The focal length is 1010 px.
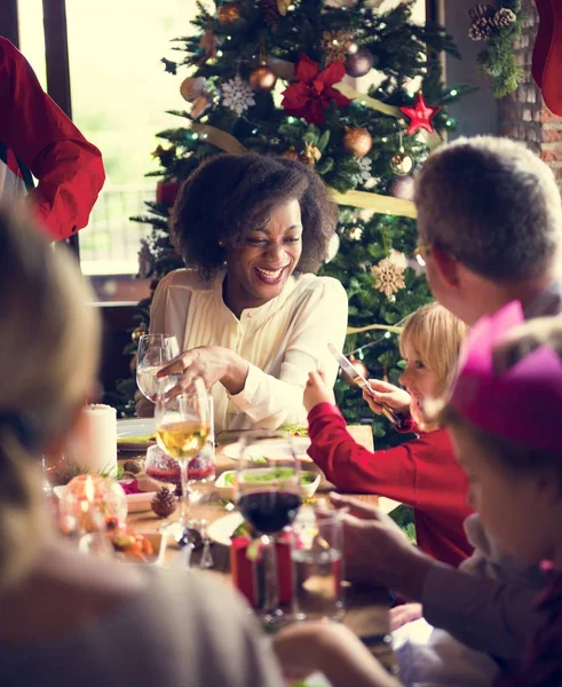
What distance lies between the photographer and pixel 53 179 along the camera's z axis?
3.09 meters

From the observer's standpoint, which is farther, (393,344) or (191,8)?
(191,8)

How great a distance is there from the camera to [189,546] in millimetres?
1568

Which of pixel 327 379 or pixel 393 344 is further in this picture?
pixel 393 344

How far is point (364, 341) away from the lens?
4.12 meters

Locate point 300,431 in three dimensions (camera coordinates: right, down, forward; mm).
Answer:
(46, 207, 2389)

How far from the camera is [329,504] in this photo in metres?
1.81

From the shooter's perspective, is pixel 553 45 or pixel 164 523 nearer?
pixel 164 523

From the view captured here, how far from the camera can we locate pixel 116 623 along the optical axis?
76cm

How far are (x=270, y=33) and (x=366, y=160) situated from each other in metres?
0.62

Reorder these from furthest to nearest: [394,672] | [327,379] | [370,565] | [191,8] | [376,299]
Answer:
1. [191,8]
2. [376,299]
3. [327,379]
4. [370,565]
5. [394,672]

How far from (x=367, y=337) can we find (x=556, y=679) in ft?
10.1

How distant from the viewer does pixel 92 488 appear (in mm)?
1542

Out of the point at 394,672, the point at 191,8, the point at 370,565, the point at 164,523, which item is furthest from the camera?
the point at 191,8

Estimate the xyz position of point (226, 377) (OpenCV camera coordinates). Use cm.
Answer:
(-14, 8, 253)

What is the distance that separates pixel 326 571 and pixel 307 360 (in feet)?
4.90

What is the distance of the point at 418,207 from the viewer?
1.78 meters

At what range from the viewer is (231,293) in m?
3.04

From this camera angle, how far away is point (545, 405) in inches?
42.8

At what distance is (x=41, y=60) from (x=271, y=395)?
3371 mm

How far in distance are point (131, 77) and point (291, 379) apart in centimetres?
319

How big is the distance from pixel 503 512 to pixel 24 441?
1.94 feet

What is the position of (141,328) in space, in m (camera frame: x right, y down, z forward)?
(-0.60, -0.07, 4.33)
